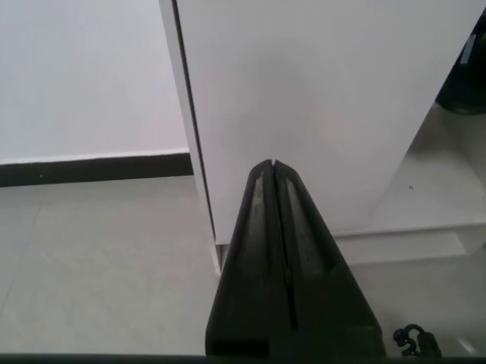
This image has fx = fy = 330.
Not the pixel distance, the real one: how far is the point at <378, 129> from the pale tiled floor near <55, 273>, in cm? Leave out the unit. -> 51.9
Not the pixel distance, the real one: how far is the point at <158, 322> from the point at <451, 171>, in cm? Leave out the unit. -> 48.7
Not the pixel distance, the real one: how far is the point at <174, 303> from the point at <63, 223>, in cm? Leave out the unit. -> 25.2
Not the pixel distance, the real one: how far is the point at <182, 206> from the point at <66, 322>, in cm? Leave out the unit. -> 24.8
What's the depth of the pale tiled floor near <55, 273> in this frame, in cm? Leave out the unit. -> 52.6
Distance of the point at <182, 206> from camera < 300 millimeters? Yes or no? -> no
